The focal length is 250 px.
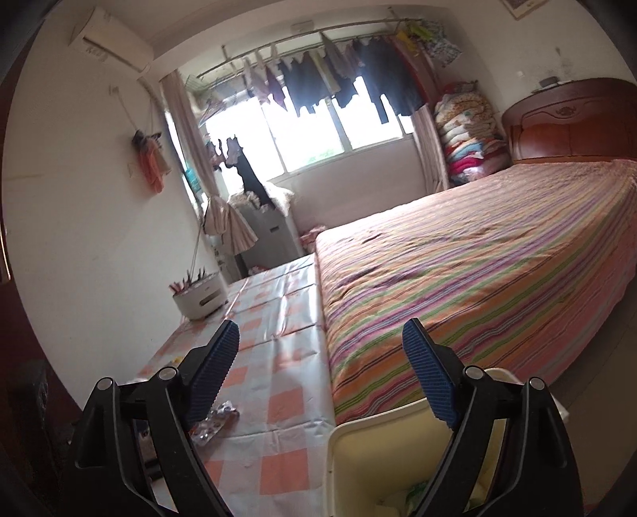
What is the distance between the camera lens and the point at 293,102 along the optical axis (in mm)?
2121

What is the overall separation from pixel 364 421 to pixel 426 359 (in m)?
0.190

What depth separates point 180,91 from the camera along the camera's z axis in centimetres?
149.6

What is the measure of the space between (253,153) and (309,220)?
1059 millimetres

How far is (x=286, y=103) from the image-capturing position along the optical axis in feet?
7.223

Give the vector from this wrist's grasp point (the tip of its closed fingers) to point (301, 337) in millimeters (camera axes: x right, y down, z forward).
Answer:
(-38, 114, 335)

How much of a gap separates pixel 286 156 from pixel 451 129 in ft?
6.279

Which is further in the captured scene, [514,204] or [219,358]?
[514,204]

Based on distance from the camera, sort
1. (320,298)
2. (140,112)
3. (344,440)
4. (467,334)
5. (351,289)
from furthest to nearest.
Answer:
(140,112) > (320,298) > (351,289) > (467,334) > (344,440)

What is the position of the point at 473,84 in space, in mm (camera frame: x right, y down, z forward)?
(1689, -1944, 1758)

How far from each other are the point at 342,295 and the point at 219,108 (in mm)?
2114

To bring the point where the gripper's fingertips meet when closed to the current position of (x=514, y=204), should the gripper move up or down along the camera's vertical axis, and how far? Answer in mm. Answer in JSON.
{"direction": "up", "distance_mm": 251}

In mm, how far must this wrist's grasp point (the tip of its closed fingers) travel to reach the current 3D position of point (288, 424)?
214

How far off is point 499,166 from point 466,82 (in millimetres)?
1052

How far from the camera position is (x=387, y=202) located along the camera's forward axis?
2.773 m

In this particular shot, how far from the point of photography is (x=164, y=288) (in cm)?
107.2

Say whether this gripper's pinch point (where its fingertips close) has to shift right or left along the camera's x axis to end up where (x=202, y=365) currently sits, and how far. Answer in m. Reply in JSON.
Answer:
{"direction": "left", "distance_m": 0.043}

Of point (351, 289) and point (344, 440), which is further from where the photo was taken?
point (351, 289)

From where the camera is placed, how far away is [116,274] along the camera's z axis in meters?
0.760

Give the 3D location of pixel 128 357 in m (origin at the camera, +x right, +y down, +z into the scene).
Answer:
(-0.739, 0.374, 0.672)

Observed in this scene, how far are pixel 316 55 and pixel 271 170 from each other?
4.635 feet

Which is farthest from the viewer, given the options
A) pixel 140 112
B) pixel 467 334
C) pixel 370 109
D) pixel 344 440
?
pixel 370 109

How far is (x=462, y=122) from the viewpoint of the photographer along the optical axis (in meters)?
1.873

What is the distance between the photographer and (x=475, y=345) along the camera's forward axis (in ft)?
1.035

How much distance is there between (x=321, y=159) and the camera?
8.846 ft

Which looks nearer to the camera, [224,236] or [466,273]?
[466,273]

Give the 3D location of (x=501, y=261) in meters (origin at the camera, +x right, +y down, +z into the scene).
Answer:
(0.368, 0.001, 0.400)
